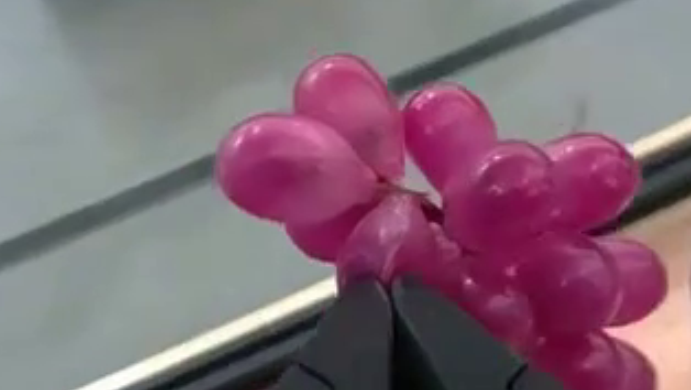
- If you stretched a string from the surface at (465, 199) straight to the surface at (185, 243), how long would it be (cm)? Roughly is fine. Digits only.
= 147
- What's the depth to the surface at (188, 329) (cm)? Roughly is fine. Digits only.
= 138
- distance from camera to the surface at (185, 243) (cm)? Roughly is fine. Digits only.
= 153
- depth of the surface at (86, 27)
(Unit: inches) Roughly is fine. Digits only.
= 89
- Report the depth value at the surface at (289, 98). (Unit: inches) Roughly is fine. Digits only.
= 71
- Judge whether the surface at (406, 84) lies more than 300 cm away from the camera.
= Nope.
